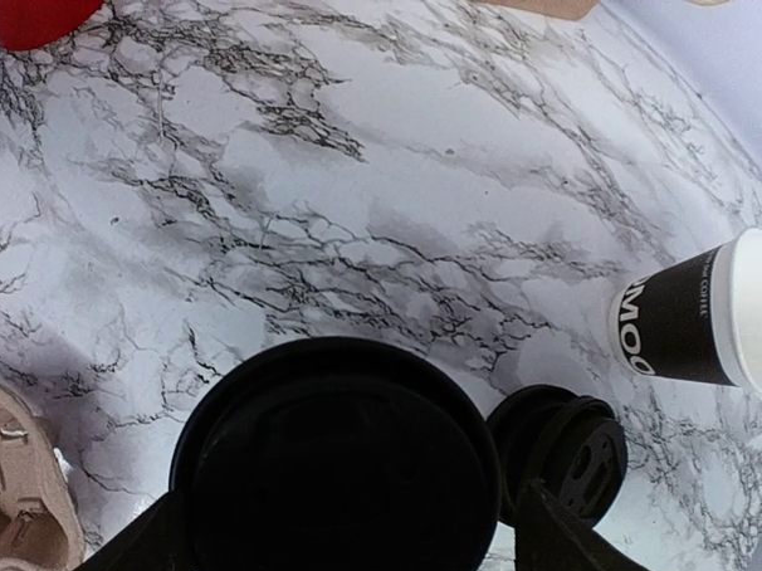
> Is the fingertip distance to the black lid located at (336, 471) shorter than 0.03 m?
yes
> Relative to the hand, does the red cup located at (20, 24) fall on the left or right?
left
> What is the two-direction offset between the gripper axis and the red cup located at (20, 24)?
21.7 cm left / 16.8 cm up
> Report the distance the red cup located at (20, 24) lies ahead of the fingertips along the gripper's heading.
18.8 cm
